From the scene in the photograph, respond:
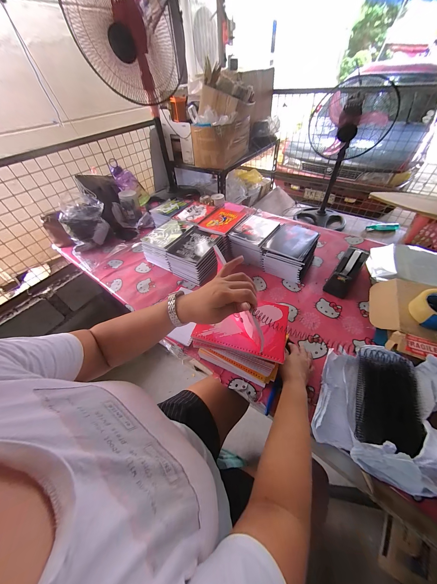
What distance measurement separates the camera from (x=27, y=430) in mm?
184

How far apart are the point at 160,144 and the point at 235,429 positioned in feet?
5.887

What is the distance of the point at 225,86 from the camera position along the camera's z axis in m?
1.089

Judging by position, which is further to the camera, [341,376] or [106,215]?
[106,215]

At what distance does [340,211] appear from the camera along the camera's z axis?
1.706 m

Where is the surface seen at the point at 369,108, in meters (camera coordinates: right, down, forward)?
(0.928, -1.127, 1.211)

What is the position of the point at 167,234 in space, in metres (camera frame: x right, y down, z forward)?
(-0.222, -0.248, 0.853)

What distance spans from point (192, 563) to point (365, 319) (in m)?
0.712

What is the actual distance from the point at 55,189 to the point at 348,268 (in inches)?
53.42

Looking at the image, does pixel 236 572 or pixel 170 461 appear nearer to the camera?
pixel 236 572

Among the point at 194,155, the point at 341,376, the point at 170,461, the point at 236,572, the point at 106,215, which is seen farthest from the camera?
the point at 194,155

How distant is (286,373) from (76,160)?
1.325m

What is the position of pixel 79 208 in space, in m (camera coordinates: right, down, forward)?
(-0.621, -0.373, 0.880)

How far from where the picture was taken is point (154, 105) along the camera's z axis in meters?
0.888

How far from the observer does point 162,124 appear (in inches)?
46.68

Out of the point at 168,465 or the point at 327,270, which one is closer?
the point at 168,465

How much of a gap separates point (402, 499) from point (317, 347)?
1.063ft

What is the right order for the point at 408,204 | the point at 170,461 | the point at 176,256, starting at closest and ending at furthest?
the point at 170,461 → the point at 176,256 → the point at 408,204

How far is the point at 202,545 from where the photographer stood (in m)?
0.196

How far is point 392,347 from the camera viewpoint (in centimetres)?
53.1

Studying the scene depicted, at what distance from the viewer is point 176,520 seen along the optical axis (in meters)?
0.185

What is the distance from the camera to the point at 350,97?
1.103 m

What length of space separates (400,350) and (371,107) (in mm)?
1532
